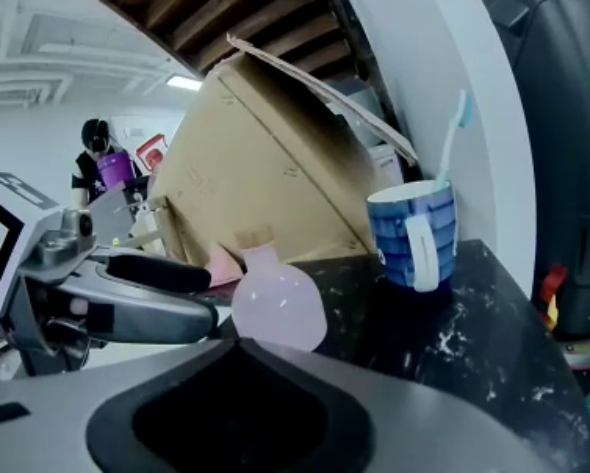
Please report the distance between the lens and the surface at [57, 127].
Roughly 150cm from the viewpoint.
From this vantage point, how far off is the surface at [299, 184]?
That's 31cm.
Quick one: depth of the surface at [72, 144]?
It's roughly 166cm from the lens.
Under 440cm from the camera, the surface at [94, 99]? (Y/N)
Y
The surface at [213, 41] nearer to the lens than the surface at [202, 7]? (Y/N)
N
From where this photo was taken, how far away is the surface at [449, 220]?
Roughly 19cm from the viewpoint.
